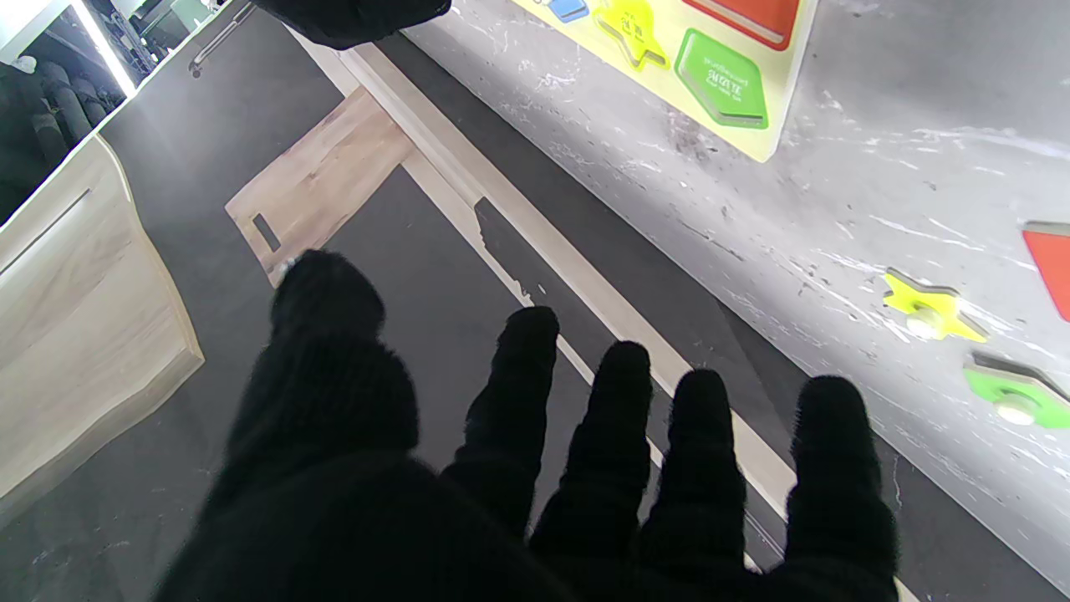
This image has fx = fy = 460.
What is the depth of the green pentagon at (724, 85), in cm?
19.5
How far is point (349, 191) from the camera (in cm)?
61.7
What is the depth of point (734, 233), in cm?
28.1
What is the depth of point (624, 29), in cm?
20.5
